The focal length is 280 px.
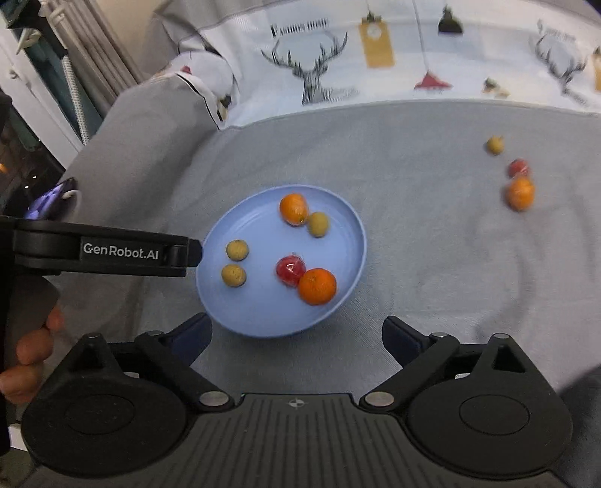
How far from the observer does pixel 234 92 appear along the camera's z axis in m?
0.567

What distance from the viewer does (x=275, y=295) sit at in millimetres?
304

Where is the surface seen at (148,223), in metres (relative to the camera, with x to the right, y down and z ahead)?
(-0.224, -0.043, 0.378)

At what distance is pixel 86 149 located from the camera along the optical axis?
1.130 ft

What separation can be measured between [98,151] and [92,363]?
409 millimetres

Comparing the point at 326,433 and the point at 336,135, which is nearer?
the point at 326,433

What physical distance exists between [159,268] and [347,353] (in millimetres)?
186

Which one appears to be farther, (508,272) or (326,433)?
(508,272)

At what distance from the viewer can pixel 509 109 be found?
0.363m

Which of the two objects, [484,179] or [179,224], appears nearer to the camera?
[484,179]

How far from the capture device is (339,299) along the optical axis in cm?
26.1

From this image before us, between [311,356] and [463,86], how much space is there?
57.2 cm

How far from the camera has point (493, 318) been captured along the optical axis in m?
0.217

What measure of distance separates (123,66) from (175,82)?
61.6 cm

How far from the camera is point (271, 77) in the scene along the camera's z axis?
1.809 ft

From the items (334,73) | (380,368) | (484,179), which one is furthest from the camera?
(334,73)

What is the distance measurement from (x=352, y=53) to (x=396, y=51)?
9.6 cm

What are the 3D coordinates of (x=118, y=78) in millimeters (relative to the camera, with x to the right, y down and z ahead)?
(-631, -614, 697)

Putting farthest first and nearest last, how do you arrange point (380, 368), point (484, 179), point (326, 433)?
point (484, 179) → point (380, 368) → point (326, 433)

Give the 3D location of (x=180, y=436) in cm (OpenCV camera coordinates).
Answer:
(-2.3, 3.6, 4.3)

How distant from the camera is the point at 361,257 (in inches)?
10.85

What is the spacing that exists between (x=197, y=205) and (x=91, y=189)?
0.582ft

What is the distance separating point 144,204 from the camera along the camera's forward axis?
0.367 meters
